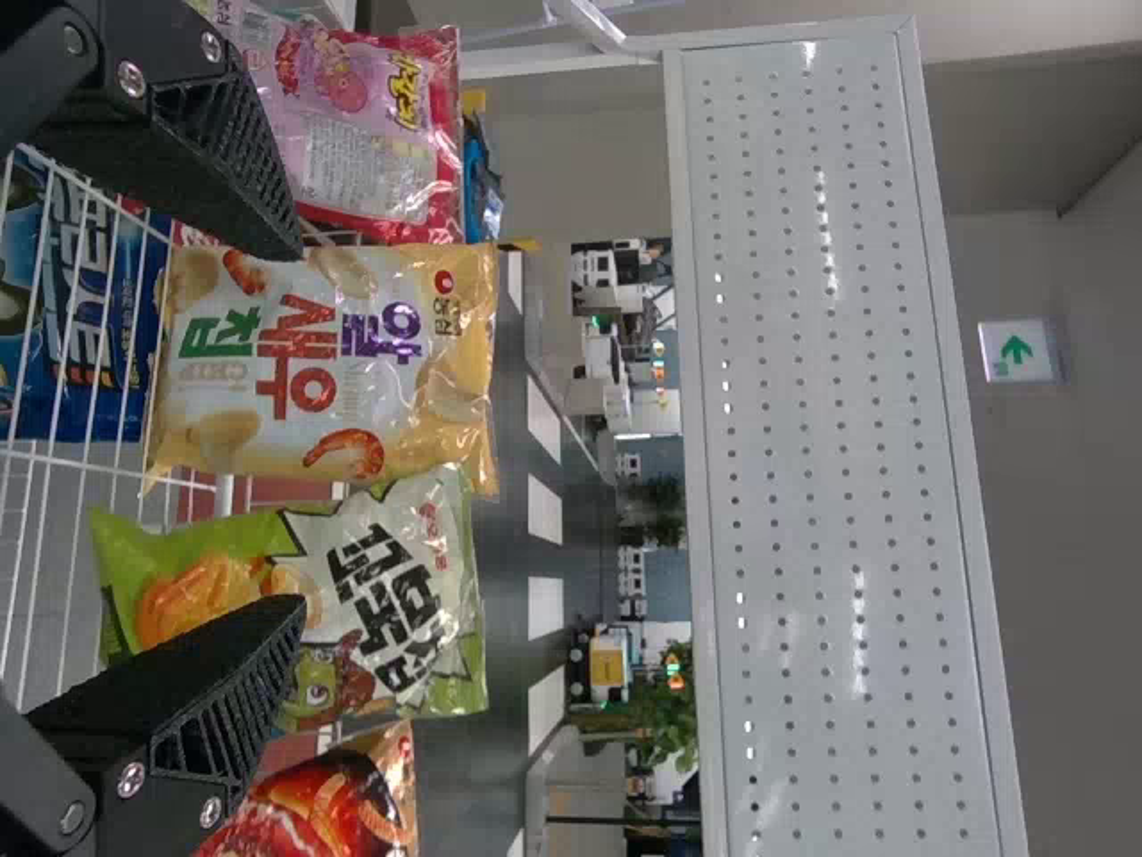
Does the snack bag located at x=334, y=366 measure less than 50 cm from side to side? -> Yes
